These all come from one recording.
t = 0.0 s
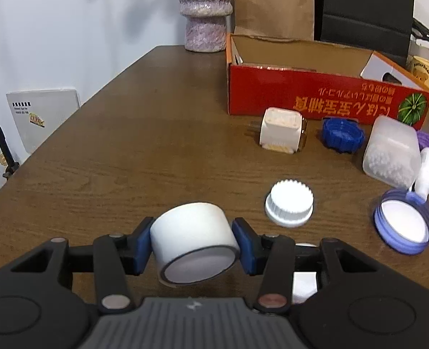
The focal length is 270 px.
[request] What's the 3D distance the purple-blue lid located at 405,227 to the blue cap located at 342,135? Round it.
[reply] approximately 13 centimeters
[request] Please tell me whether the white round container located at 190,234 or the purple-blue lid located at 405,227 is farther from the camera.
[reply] the purple-blue lid
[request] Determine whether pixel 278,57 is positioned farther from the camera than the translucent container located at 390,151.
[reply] yes
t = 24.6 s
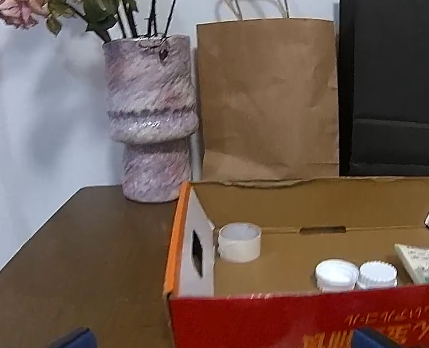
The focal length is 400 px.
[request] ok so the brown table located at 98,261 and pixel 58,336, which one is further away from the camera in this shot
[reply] the brown table located at 98,261
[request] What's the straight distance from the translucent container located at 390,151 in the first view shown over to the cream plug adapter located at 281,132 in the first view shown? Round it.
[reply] approximately 12 centimeters
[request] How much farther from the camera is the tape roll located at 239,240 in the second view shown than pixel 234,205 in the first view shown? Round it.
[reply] 19 centimeters
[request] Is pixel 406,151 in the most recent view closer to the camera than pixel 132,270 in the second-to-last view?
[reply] no
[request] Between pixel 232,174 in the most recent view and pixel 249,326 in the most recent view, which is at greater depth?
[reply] pixel 232,174 in the most recent view
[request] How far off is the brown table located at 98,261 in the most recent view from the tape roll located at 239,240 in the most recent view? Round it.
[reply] approximately 16 centimeters
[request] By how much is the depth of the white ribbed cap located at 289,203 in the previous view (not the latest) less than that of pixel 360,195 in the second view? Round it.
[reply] 25 centimeters
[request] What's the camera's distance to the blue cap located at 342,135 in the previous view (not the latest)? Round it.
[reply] approximately 29 centimeters
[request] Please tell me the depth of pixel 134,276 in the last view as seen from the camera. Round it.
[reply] approximately 40 centimeters
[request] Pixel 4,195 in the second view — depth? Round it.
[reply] approximately 74 centimeters
